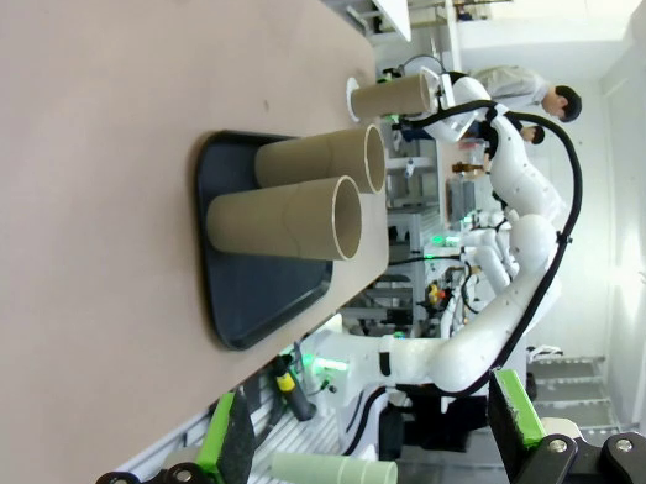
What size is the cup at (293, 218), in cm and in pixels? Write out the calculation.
Physical size ~ 17.2 cm
Edges: (206, 218), (361, 218)
Size in pixels = 361 - 206 = 155 px
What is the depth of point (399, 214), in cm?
272.7
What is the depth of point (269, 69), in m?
0.617
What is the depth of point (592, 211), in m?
4.457
